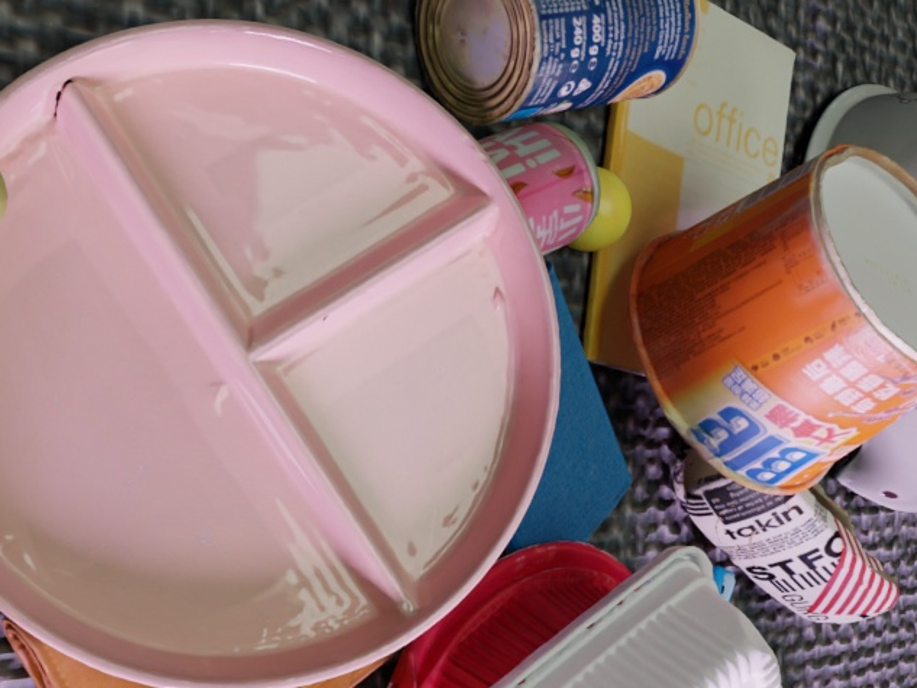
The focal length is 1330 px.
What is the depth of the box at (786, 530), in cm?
74.5
